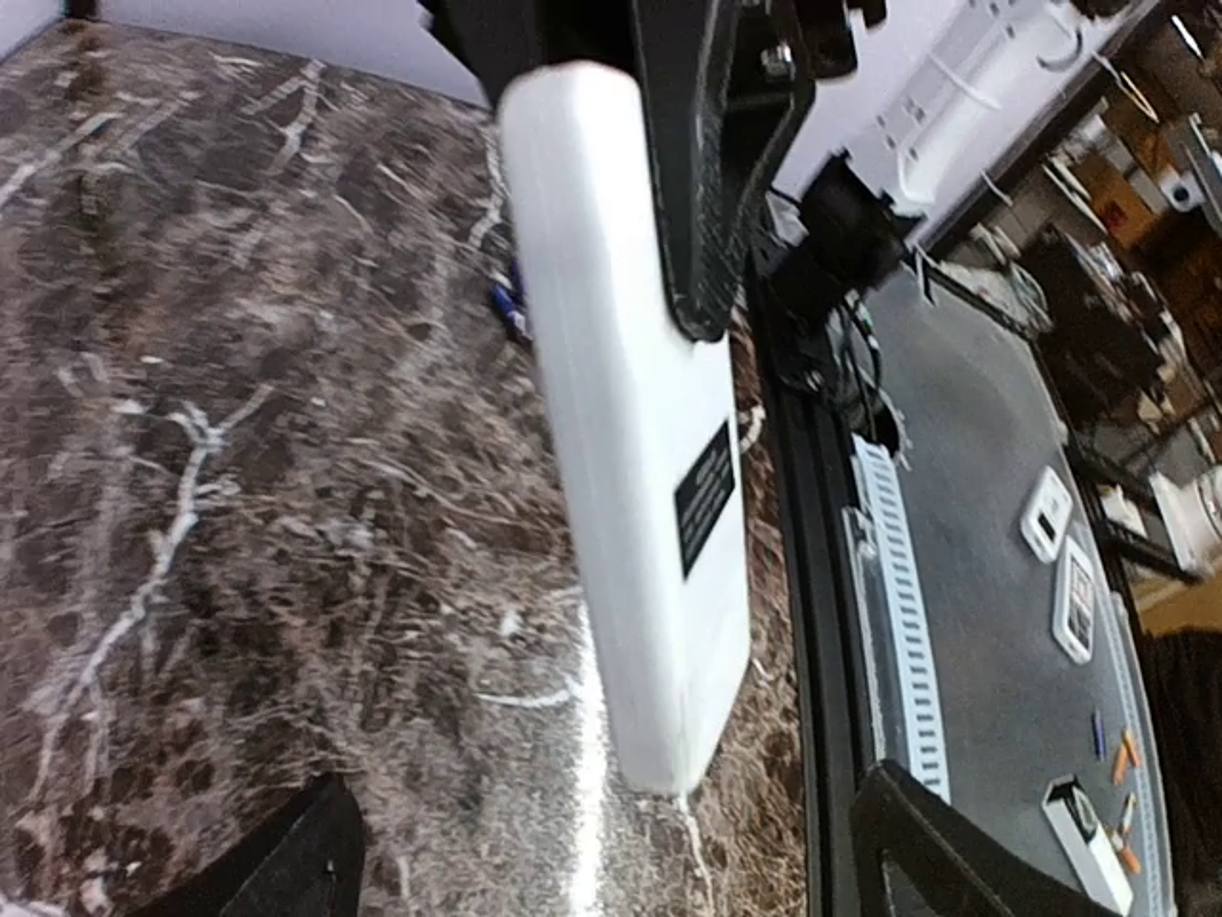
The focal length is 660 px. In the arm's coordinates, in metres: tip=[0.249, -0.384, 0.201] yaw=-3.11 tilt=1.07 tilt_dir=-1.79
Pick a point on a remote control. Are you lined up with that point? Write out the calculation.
Remote control: at (631, 457)
Where the gripper would land if lowered straight down: (421, 831)
Gap right in the picture ≈ -0.009 m, after correcting for the viewing angle (in raw pixels, the point is right of the landing spot)
Gap up in the picture ≈ 0.046 m
Picture right, in the arm's axes = (cos(yaw), sin(yaw)) = (cos(-3.11), sin(-3.11)) = (-1.000, -0.032)
Picture up, in the arm's axes = (-sin(yaw), cos(yaw)) = (0.032, -1.000)
Move = gap right * picture right + gap up * picture up = -0.009 * (-1.000, -0.032) + 0.046 * (0.032, -1.000) = (0.010, -0.046) m
Goal = tip + move = (0.249, -0.384) + (0.010, -0.046) = (0.259, -0.430) m
Length of the move = sqrt(0.010^2 + (-0.046)^2) = 0.047 m
Lined up (within 0.02 m)? 0.047 >= 0.02, so no
